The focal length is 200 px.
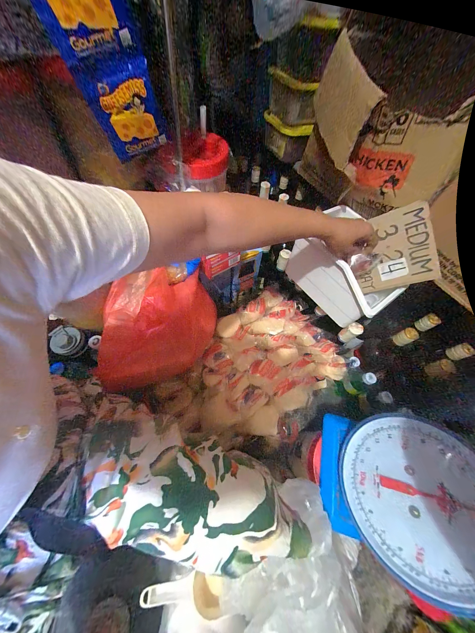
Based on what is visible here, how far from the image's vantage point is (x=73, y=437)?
0.896ft

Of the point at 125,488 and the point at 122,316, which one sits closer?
the point at 125,488

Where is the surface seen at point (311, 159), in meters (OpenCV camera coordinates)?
(0.195, -0.415, 0.538)

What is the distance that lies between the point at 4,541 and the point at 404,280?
685 mm

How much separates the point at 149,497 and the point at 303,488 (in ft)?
0.754

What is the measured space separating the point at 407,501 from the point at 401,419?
0.114 meters

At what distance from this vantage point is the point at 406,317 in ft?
1.781

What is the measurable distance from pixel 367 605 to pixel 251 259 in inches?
36.62

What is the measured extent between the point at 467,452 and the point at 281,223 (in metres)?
0.402

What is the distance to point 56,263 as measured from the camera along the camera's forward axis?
0.455ft

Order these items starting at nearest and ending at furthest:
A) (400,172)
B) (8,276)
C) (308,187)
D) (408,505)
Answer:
(8,276) < (408,505) < (400,172) < (308,187)

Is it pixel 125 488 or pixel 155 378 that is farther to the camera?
pixel 155 378

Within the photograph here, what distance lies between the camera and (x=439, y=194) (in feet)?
1.173

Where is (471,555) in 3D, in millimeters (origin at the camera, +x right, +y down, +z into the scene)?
(280, 286, 244)

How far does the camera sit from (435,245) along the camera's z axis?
38.5 centimetres

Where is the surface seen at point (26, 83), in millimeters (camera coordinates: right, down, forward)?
(-338, -372, 326)

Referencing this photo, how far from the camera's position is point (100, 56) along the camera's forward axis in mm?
244

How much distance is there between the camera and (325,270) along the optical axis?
1.435ft

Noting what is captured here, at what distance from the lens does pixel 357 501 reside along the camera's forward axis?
1.142 ft

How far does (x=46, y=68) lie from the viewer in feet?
0.974

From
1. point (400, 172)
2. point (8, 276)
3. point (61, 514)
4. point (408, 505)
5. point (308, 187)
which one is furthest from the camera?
point (308, 187)

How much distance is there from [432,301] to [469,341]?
113 mm

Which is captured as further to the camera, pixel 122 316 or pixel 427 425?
pixel 122 316
